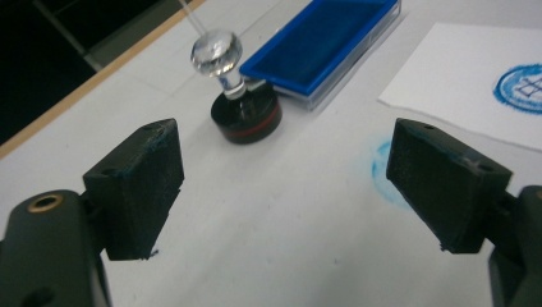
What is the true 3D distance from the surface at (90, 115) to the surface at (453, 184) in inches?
14.6in.

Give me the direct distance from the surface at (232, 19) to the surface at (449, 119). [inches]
11.6in.

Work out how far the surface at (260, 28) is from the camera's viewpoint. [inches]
12.7in.

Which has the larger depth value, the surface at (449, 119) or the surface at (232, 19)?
The surface at (232, 19).

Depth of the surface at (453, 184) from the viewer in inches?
3.0in.

